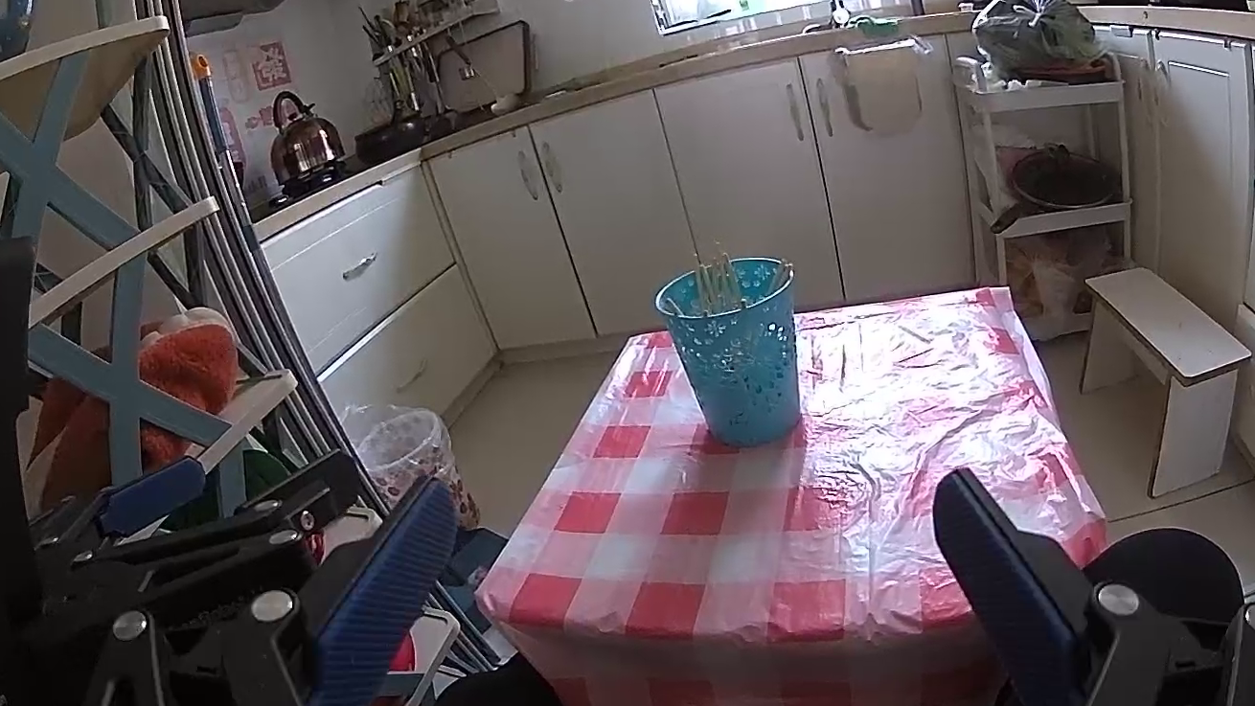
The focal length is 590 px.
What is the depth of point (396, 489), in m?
1.06
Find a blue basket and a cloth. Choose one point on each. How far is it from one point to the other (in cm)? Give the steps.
Blue basket: at (741, 359), depth ≈ 53.8 cm
Cloth: at (697, 593), depth ≈ 42.9 cm
Difference in the image plane ≈ 18.3 cm
Depth difference = 53.8 - 42.9 = 10.9 cm
Total distance = √(difference in the image plane² + depth difference²) = √(18.3² + 10.9²) = 21.3 cm
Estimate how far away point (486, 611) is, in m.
0.45
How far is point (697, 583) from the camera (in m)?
0.44
